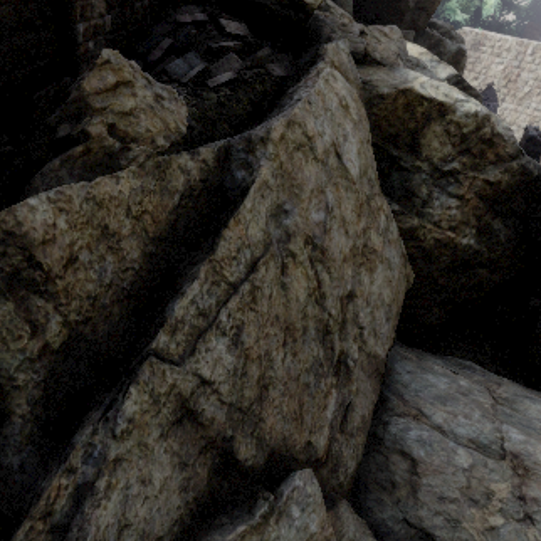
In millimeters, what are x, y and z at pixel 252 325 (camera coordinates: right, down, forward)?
(-300, 782, 7797)

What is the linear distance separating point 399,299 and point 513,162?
541cm

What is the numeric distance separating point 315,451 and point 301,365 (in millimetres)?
1441

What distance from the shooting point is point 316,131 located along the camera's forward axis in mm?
10137

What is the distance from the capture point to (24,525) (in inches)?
182

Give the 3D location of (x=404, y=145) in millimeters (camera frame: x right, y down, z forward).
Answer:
(3352, -3283, 14895)

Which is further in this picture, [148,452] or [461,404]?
[461,404]

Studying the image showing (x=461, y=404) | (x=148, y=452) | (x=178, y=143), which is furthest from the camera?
(x=461, y=404)

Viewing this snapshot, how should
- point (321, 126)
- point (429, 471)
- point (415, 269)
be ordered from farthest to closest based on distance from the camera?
point (415, 269)
point (429, 471)
point (321, 126)

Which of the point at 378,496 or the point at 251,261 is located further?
the point at 378,496

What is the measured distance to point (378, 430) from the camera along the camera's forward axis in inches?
465

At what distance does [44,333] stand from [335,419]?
19.4ft

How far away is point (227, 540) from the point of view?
6600 mm

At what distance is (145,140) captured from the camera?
7374mm

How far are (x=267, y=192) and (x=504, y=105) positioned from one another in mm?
33762

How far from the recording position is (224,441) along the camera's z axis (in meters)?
7.21

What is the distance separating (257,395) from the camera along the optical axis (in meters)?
7.86

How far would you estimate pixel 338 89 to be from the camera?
1130 cm

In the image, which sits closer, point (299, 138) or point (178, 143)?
point (178, 143)

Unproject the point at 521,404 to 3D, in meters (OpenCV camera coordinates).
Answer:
(5.46, 2.99, 13.31)

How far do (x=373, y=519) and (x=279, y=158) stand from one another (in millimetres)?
7002

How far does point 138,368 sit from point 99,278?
1271 mm

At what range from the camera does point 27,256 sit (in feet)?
17.7
